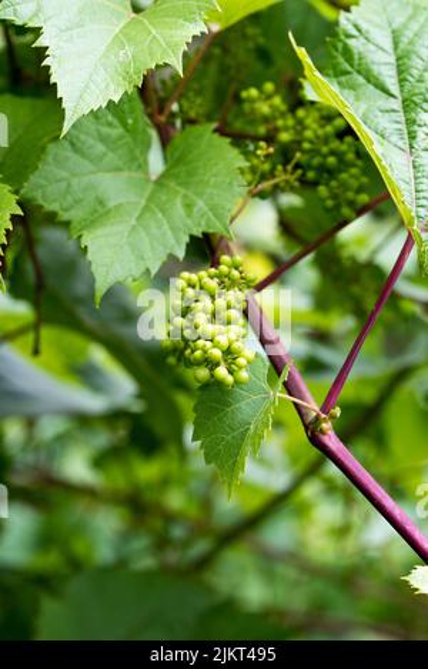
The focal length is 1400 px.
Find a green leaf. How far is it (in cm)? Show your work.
Position in the image: (131, 193)
Edges: (26, 190), (240, 190)
Size in pixels = 240 - 26 = 214 px
Real size ≈ 9.8 cm
Depth = focal length × real size / size in pixels = 1400 × 9.8 / 214 = 64.1 cm
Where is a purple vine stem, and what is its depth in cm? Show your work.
Position in the image: (367, 327)
Edges: (324, 412), (411, 234)
Size in pixels = √((411 - 324)² + (412 - 234)²) = 198 px
Real size ≈ 8.2 cm
Depth = focal length × real size / size in pixels = 1400 × 8.2 / 198 = 58.0 cm
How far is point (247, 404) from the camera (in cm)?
58.9
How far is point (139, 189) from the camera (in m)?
0.649
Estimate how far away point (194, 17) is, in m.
0.588
